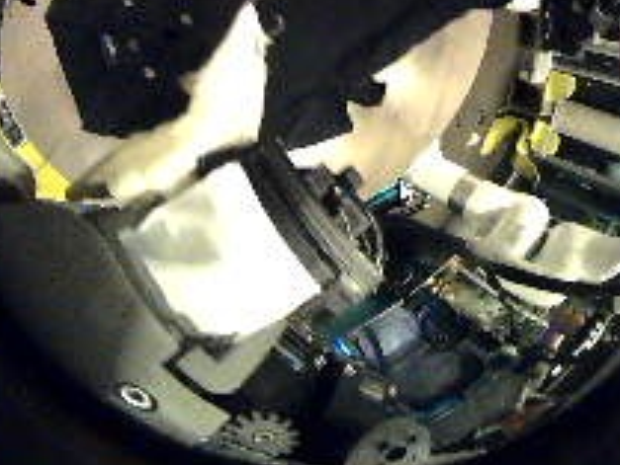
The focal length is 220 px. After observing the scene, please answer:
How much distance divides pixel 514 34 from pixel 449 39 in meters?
2.718

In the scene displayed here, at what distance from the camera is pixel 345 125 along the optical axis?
0.835 ft

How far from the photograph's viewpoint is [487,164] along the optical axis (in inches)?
101.11

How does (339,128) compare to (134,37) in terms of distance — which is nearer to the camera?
(134,37)

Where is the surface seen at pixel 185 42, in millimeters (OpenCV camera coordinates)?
(-117, -138, 133)

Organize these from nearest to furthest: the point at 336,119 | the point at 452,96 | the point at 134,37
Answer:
the point at 134,37, the point at 336,119, the point at 452,96

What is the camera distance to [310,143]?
25.4 cm

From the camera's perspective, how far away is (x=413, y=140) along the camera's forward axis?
358 mm

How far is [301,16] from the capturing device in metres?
0.137

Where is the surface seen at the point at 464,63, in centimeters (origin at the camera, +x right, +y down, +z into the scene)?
(30.4, -27.4, 28.4)

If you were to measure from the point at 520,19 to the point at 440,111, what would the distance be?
2907mm

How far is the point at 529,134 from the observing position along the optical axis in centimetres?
212.2

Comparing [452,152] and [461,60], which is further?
[452,152]

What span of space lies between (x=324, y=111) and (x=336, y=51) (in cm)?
7.2

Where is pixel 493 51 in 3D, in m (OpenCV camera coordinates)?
(1.804, -1.383, 1.224)

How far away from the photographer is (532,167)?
1.727 m

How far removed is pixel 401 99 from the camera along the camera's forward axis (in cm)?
28.1

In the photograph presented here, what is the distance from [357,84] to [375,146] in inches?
5.29

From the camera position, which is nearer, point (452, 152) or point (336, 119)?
point (336, 119)

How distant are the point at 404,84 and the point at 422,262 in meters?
0.382

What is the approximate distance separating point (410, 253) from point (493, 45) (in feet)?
7.372

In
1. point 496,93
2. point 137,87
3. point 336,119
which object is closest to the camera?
point 137,87

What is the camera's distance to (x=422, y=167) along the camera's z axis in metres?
0.480
